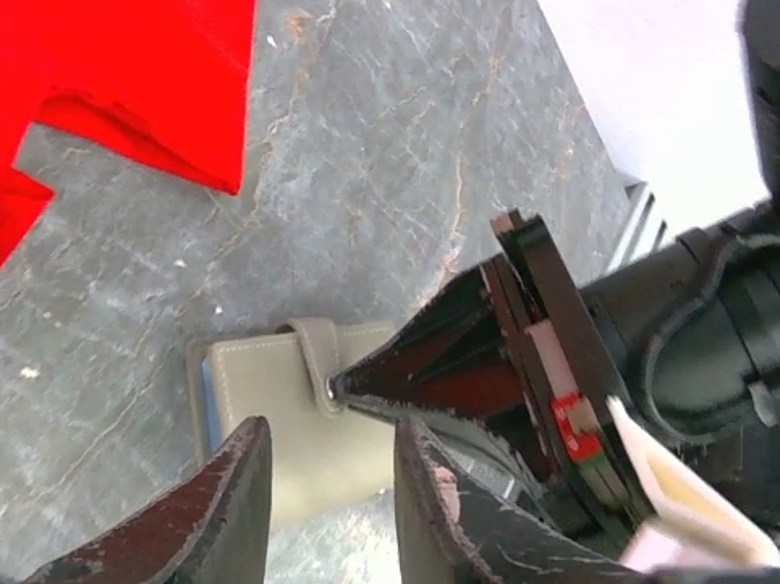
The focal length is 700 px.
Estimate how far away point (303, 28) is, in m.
0.338
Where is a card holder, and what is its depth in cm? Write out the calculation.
Location: (259, 376)
Edge pixels: (288, 323), (310, 516)
Apparent size = √((310 − 288)² + (516 − 323)²) = 194 px
Actual size ≈ 8.0 cm
Depth = focal length × actual size ÷ apparent size = 700 × 8.0 ÷ 194 = 28.9 cm
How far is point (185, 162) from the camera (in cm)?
27.0
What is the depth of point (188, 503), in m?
0.096
